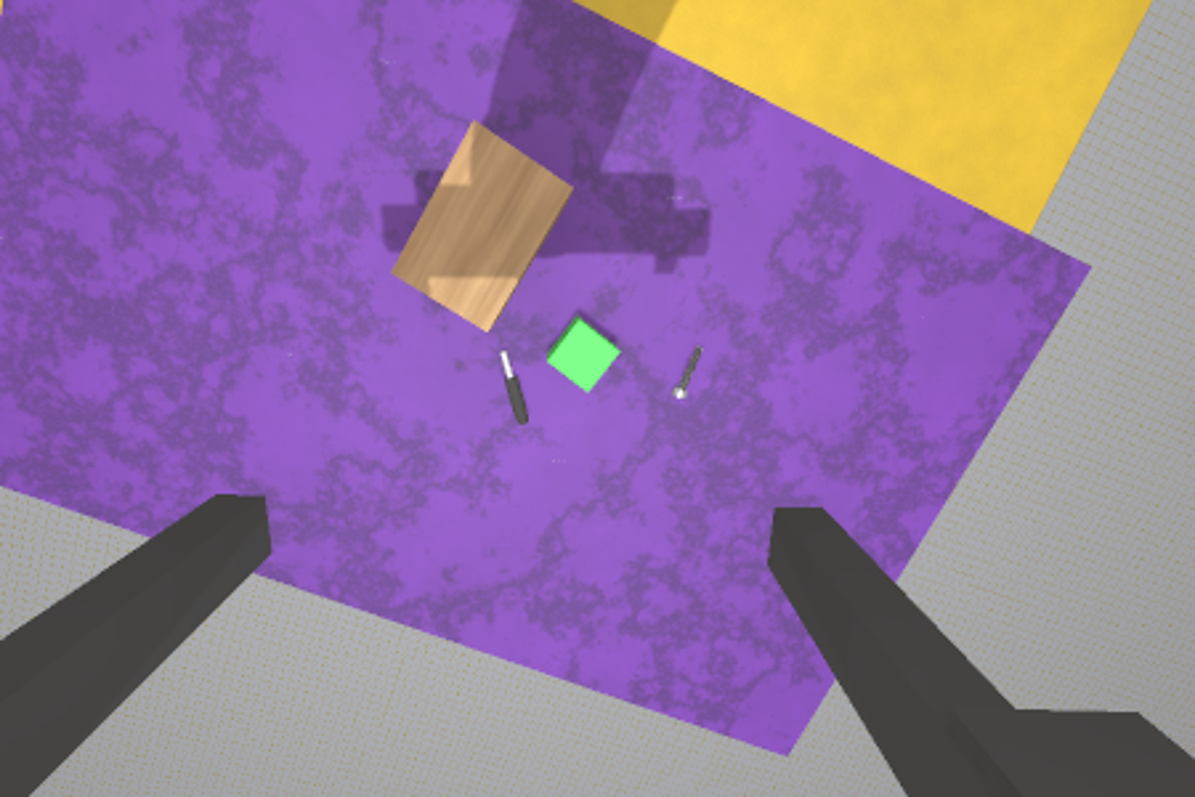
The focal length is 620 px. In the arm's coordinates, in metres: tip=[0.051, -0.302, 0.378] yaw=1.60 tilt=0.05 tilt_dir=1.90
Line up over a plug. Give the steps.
Plug: pixel (513, 394)
Where the gripper would land: (538, 341)
Gap right in the picture: about -0.015 m
Gap up in the picture: about -0.034 m
Picture right, in the arm's axes = (cos(yaw), sin(yaw)) = (cos(1.60), sin(1.60)) = (-0.029, 1.000)
Picture up, in the arm's axes = (-sin(yaw), cos(yaw)) = (-1.000, -0.029)
Move = gap right * picture right + gap up * picture up = -0.015 * (-0.029, 1.000) + (-0.034) * (-1.000, -0.029) = (0.034, -0.014) m
Goal = tip + move = (0.051, -0.302) + (0.034, -0.014) = (0.085, -0.316) m
Length of the move = sqrt(0.034^2 + (-0.014)^2) = 0.037 m
Lined up before the move (within 0.02 m)? 0.037 >= 0.02, so no
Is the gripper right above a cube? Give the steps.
Cube: pixel (582, 354)
Where the gripper would land: (538, 341)
Gap right in the picture: about 0.027 m
Gap up in the picture: about -0.004 m
Picture right, in the arm's axes = (cos(yaw), sin(yaw)) = (cos(1.60), sin(1.60)) = (-0.029, 1.000)
Picture up, in the arm's axes = (-sin(yaw), cos(yaw)) = (-1.000, -0.029)
Move = gap right * picture right + gap up * picture up = 0.027 * (-0.029, 1.000) + (-0.004) * (-1.000, -0.029) = (0.003, 0.027) m
Goal = tip + move = (0.051, -0.302) + (0.003, 0.027) = (0.054, -0.275) m
Length of the move = sqrt(0.003^2 + 0.027^2) = 0.027 m
Lined up (within 0.02 m)? 0.027 >= 0.02, so no
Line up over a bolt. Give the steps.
Bolt: pixel (686, 375)
Where the gripper would land: (538, 341)
Gap right in the picture: about 0.096 m
Gap up in the picture: about -0.021 m
Picture right, in the arm's axes = (cos(yaw), sin(yaw)) = (cos(1.60), sin(1.60)) = (-0.029, 1.000)
Picture up, in the arm's axes = (-sin(yaw), cos(yaw)) = (-1.000, -0.029)
Move = gap right * picture right + gap up * picture up = 0.096 * (-0.029, 1.000) + (-0.021) * (-1.000, -0.029) = (0.018, 0.097) m
Goal = tip + move = (0.051, -0.302) + (0.018, 0.097) = (0.069, -0.205) m
Length of the move = sqrt(0.018^2 + 0.097^2) = 0.099 m
Lined up before the move (within 0.02 m)? 0.099 >= 0.02, so no
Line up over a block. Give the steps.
Block: pixel (481, 227)
Where the gripper would land: (538, 341)
Gap right in the picture: about -0.027 m
Gap up in the picture: about 0.066 m
Picture right, in the arm's axes = (cos(yaw), sin(yaw)) = (cos(1.60), sin(1.60)) = (-0.029, 1.000)
Picture up, in the arm's axes = (-sin(yaw), cos(yaw)) = (-1.000, -0.029)
Move = gap right * picture right + gap up * picture up = -0.027 * (-0.029, 1.000) + 0.066 * (-1.000, -0.029) = (-0.065, -0.029) m
Goal = tip + move = (0.051, -0.302) + (-0.065, -0.029) = (-0.014, -0.331) m
Length of the move = sqrt((-0.065)^2 + (-0.029)^2) = 0.071 m
Lined up before the move (within 0.02 m)? 0.071 >= 0.02, so no
